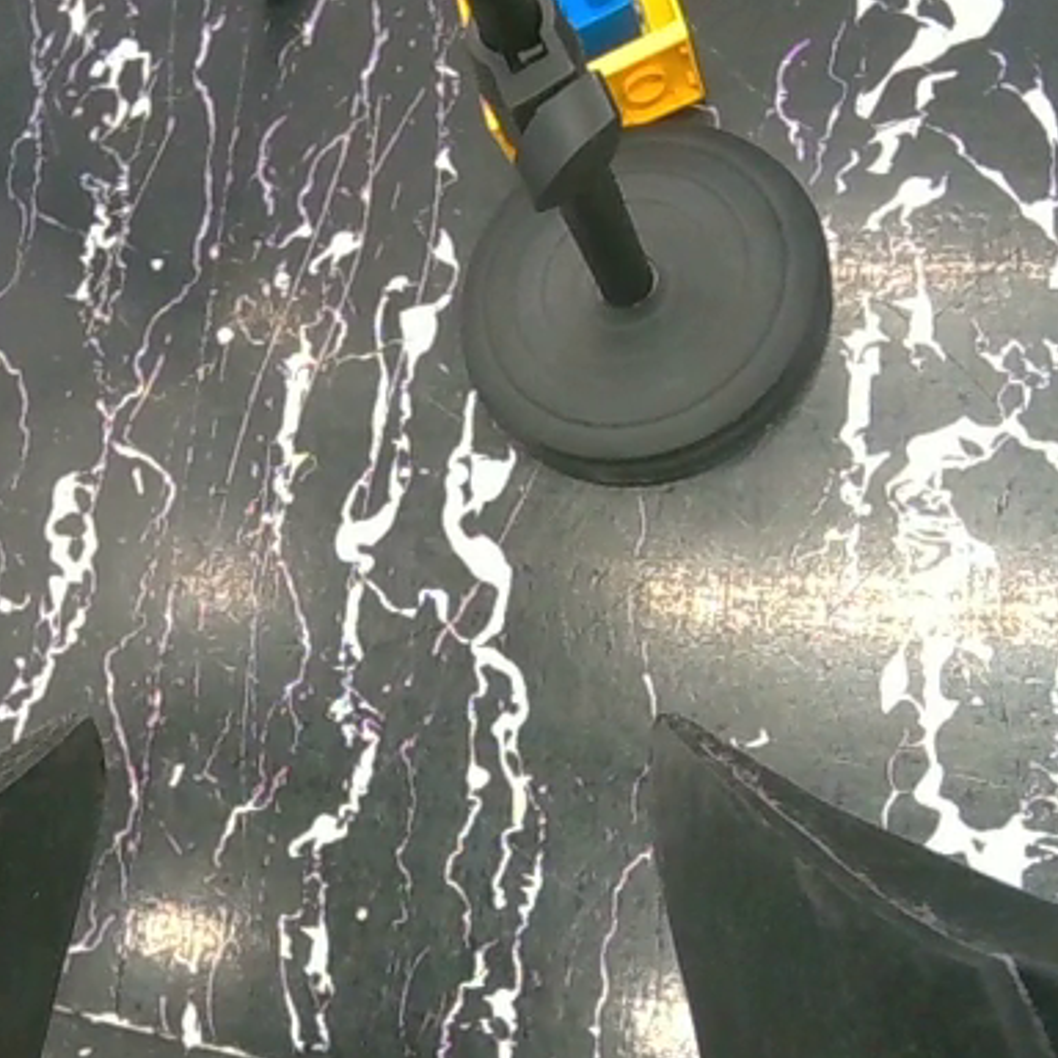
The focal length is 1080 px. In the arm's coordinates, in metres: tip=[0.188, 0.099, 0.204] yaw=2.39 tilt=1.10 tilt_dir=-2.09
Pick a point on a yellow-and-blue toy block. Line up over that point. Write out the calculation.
Yellow-and-blue toy block: at (615, 12)
Spot straight below the gripper: (647, 774)
Gap right in the image ≈ 0.008 m, ignoring height (the point only appears left of the landing spot because of the viewpoint)
Gap up in the image ≈ 0.225 m
Image right, in the arm's axes = (cos(yaw), sin(yaw)) = (cos(2.39), sin(2.39)) = (-0.731, 0.683)
Image up, in the arm's axes = (-sin(yaw), cos(yaw)) = (-0.683, -0.731)
Move = gap right × image right + gap up × image up = 0.008 × (-0.731, 0.683) + 0.225 × (-0.683, -0.731) = (-0.160, -0.159) m
New position = tip + move = (0.188, 0.099) + (-0.160, -0.159) = (0.028, -0.060) m
Distance to move = √((-0.160)² + (-0.159)²) = 0.226 m
Already lined up (within 0.02 m)? 0.226 ≥ 0.02, so no
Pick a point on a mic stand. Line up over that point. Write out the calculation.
Mic stand: at (712, 301)
Spot straight below the gripper: (647, 774)
Gap right in the image ≈ 0.029 m
Gap up in the image ≈ 0.138 m
Image right, in the arm's axes = (cos(yaw), sin(yaw)) = (cos(2.39), sin(2.39)) = (-0.731, 0.683)
Image up, in the arm's axes = (-sin(yaw), cos(yaw)) = (-0.683, -0.731)
Move = gap right × image right + gap up × image up = 0.029 × (-0.731, 0.683) + 0.138 × (-0.683, -0.731) = (-0.115, -0.081) m
New position = tip + move = (0.188, 0.099) + (-0.115, -0.081) = (0.073, 0.018) m
Distance to move = √((-0.115)² + (-0.081)²) = 0.141 m
Already lined up (within 0.02 m)? 0.141 ≥ 0.02, so no
